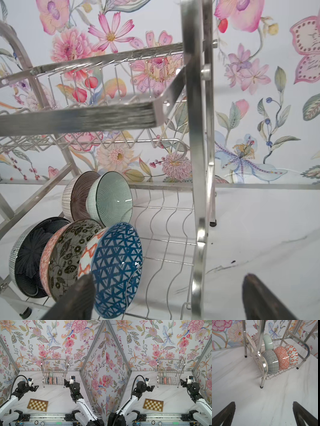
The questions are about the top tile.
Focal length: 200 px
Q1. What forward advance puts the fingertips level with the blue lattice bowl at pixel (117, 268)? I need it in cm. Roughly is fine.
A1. 15 centimetres.

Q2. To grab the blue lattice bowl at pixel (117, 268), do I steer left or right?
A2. Left.

